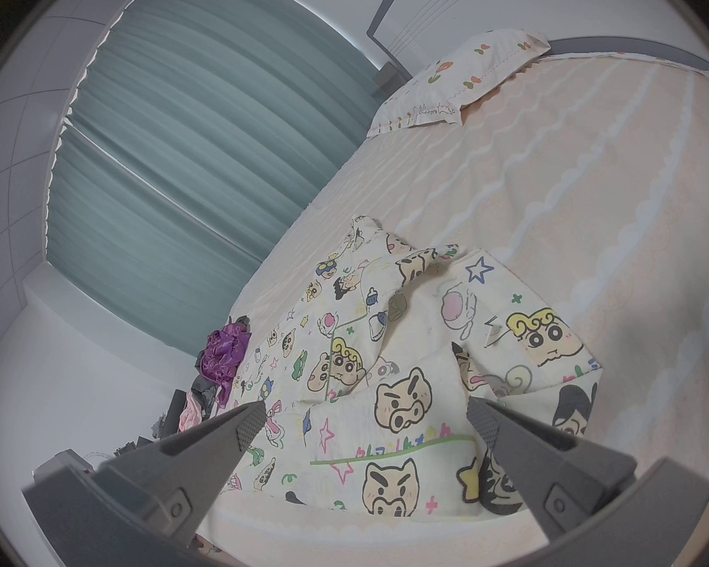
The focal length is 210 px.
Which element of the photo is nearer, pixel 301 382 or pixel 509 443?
pixel 509 443

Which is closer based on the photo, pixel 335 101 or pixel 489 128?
pixel 489 128

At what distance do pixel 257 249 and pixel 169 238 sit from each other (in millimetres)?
770

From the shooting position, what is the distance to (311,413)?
17.7 cm

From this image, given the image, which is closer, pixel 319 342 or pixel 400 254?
pixel 400 254

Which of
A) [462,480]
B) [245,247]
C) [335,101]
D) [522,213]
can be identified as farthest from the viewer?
[245,247]

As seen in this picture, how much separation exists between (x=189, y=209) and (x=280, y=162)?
0.79m

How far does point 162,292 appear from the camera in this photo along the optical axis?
160.6 centimetres

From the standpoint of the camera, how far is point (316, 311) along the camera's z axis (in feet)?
1.15

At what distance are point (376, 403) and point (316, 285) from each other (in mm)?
253

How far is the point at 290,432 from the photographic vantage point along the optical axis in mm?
218

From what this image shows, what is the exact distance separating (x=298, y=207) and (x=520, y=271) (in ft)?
5.20

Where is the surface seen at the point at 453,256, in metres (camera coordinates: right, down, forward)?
(0.088, -0.025, 0.180)

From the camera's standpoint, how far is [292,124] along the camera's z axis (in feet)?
4.01

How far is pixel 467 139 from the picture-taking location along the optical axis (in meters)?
0.29

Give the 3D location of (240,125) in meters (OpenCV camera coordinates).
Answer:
(-0.760, -1.055, 1.149)

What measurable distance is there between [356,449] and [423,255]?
0.16 metres

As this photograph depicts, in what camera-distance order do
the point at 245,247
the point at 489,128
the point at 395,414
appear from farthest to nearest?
the point at 245,247
the point at 489,128
the point at 395,414

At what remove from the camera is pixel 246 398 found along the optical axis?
39.2 cm

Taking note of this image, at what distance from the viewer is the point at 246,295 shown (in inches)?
48.60

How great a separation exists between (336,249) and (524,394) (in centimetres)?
38.2

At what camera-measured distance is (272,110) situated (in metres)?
1.14

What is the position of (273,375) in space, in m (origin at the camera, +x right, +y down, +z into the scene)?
(-0.148, 0.165, 0.354)
